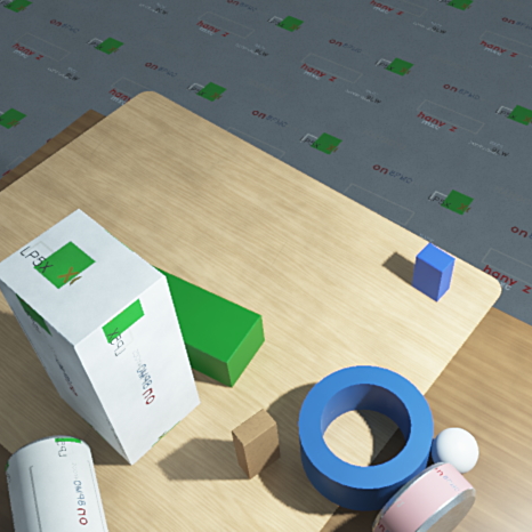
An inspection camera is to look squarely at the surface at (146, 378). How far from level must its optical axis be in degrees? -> 0 degrees
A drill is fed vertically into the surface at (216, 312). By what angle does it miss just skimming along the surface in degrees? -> 90 degrees
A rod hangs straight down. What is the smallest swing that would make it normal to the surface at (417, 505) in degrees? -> 17 degrees
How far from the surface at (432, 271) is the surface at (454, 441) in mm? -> 176 mm
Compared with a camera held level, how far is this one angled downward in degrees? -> 52 degrees
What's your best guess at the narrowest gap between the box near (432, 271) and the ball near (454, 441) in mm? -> 149 mm
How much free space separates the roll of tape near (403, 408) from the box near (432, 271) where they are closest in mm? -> 120 mm
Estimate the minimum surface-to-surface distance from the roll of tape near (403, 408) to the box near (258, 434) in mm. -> 18 mm
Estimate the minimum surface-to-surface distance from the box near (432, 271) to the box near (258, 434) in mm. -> 221 mm
